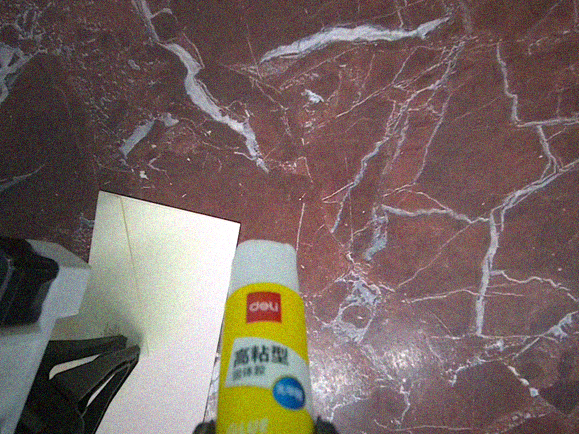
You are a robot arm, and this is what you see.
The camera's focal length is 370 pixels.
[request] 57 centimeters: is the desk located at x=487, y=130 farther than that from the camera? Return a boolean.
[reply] False
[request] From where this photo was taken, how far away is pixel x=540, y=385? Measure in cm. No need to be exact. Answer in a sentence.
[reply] The estimated depth of pixel x=540, y=385 from the camera is 28 centimeters.
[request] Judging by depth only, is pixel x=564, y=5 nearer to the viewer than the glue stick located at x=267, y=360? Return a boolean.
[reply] False
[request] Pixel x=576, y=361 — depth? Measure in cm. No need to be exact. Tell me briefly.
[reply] The depth at pixel x=576, y=361 is 28 centimeters.
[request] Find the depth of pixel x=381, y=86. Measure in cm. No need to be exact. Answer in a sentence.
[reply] The estimated depth of pixel x=381, y=86 from the camera is 27 centimeters.
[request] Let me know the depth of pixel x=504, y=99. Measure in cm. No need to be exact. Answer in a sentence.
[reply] Seen from the camera, pixel x=504, y=99 lies at a depth of 27 centimeters.
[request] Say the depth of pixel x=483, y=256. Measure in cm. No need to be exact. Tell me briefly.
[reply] The depth of pixel x=483, y=256 is 28 centimeters.
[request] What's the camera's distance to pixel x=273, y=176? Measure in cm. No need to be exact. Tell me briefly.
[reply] The distance between the lens and pixel x=273, y=176 is 28 centimeters.
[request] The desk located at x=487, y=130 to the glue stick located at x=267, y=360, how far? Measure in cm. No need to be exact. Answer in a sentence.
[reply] The segment joining the desk located at x=487, y=130 and the glue stick located at x=267, y=360 has a length of 25 centimeters.
